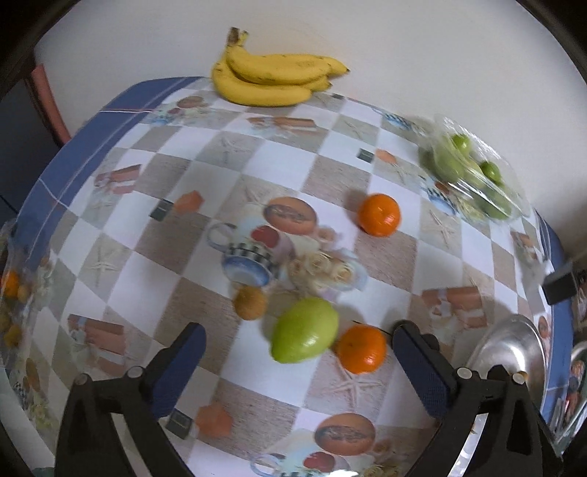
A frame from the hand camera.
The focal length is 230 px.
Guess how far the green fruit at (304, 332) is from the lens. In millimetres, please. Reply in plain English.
From where the picture was taken, the green fruit at (304, 332) is about 139 millimetres away.
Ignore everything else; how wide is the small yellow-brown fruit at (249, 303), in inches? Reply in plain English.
The width of the small yellow-brown fruit at (249, 303) is 1.0 inches.
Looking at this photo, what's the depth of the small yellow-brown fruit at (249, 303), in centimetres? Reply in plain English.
The distance from the camera to the small yellow-brown fruit at (249, 303) is 15.8 centimetres.
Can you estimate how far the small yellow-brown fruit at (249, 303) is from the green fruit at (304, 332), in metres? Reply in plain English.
In the real scene, the green fruit at (304, 332) and the small yellow-brown fruit at (249, 303) are separated by 0.045 metres, point to point.
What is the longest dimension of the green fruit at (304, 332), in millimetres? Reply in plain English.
Measured end to end, the green fruit at (304, 332) is approximately 53 millimetres.
